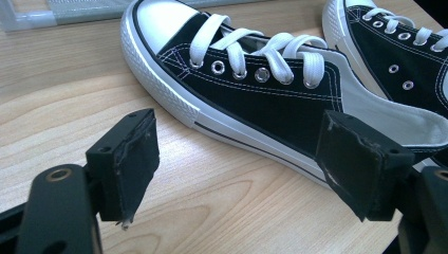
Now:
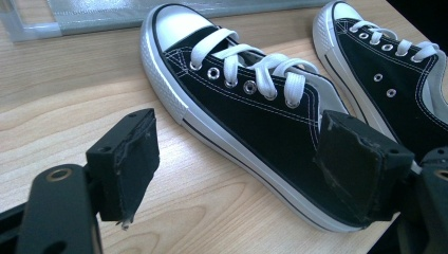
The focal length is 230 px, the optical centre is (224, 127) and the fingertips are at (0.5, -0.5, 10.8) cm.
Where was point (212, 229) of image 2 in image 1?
[217, 230]
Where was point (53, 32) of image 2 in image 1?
[47, 21]
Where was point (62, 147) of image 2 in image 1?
[58, 143]
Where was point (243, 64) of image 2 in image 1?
[245, 50]
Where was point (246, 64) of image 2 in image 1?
[246, 49]
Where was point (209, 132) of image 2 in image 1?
[222, 127]
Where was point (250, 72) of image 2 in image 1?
[260, 59]
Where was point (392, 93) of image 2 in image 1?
[409, 85]
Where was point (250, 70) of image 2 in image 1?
[260, 57]
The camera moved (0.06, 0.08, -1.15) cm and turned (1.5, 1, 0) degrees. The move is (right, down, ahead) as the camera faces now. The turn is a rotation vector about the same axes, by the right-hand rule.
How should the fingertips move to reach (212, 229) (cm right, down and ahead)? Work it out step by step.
In image 1: (217, 230)
Lens distortion: small
Corrected for the turn = (217, 230) rotated by (-1.5, -1, 0) degrees = (213, 237)
Parallax in y = 237 − 229 = 8 px, too small to triangulate
Depth ≈ 16.5 cm
Right of the camera = (x − centre x) × depth ÷ focal length = (212 − 224) × 16.5 ÷ 230 = -0.9 cm
Down from the camera = (y − centre y) × depth ÷ focal length = (229 − 127) × 16.5 ÷ 230 = 7.3 cm
From the fingertips = (right, down, depth) − fingertips = (-0.9, 7.3, 16.5) − (0.5, -0.5, 10.8) = (-1.4, 7.8, 5.7) cm
Between the fingers? no
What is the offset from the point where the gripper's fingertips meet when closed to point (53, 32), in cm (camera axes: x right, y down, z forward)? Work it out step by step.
In image 1: (47, 21)
Lens distortion: small
Corrected for the turn = (47, 21) rotated by (-1.5, -1, 0) degrees = (43, 27)
Parallax in x = 43 − 53 = -10 px
Pixels from centre = 43 − 224 = -181 px
Depth = (focal length × move right − pixels from centre × move ahead) ÷ parallax = (230 × 0.06 − (-181) × (-1.15)) ÷ (-10) = (13.8 − 208.15) ÷ (-10) = -194.35 ÷ (-10) = 19.4 cm
Right of the camera ≈ -14.6 cm
Down from the camera ≈ -8.1 cm
From the fingertips = (right, down, depth) − fingertips = (-14.6, -8.1, 19.4) − (0.5, -0.5, 10.8) = (-15.1, -7.6, 8.6) cm
Between the fingers? no
